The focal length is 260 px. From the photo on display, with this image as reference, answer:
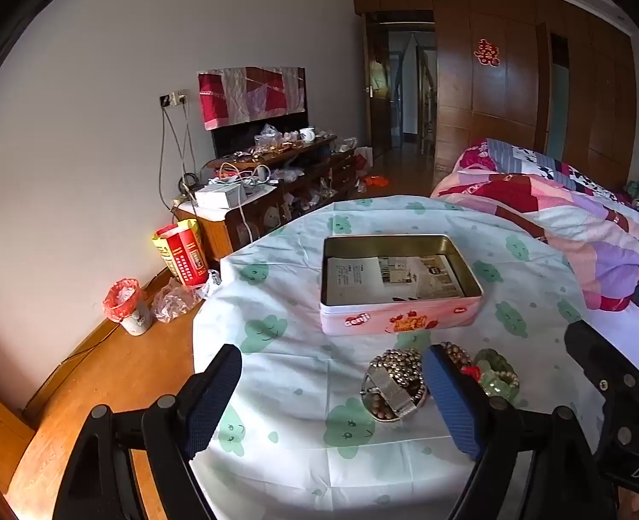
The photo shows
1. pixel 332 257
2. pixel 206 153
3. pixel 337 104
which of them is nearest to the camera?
pixel 332 257

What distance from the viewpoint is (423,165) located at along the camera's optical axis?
324.0 centimetres

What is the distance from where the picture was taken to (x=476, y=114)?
227.2 cm

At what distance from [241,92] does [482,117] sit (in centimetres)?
256.1

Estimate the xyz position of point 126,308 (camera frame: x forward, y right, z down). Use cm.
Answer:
(97.7, -90.8, 21.0)

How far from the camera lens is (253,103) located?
4.641ft

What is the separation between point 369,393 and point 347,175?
2.10 metres

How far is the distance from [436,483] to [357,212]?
49.7cm

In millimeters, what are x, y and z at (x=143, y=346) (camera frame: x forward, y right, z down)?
(1045, -887, 411)

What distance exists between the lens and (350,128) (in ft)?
8.93

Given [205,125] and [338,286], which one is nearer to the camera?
[338,286]

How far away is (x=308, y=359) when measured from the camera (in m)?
0.27

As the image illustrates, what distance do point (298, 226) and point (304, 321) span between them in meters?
0.24

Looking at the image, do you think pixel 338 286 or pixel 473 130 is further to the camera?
pixel 473 130

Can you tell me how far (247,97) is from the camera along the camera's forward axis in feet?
4.46

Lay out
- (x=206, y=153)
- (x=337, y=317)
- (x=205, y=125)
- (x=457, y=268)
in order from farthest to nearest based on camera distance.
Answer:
(x=206, y=153), (x=205, y=125), (x=457, y=268), (x=337, y=317)

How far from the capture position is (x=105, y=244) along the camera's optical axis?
1042 millimetres

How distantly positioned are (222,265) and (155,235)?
3.692 ft

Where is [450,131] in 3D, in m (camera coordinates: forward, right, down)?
(2.591, 1.535, -1.557)

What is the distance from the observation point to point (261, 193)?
1.28 metres

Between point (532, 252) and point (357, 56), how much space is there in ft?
10.52

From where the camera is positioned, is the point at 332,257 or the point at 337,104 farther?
the point at 337,104

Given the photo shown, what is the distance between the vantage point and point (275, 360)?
10.40 inches
